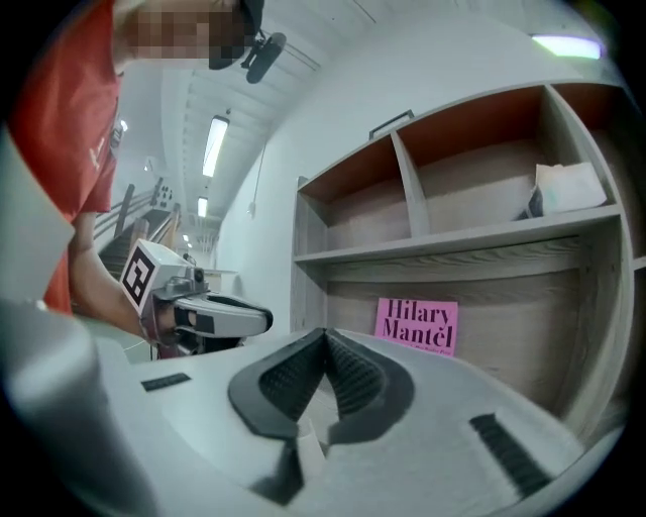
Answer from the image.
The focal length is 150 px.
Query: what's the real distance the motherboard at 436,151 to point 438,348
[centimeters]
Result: Not in view.
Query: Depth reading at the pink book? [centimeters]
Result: 25.0 cm.
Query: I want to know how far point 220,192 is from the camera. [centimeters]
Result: 322.1 cm.
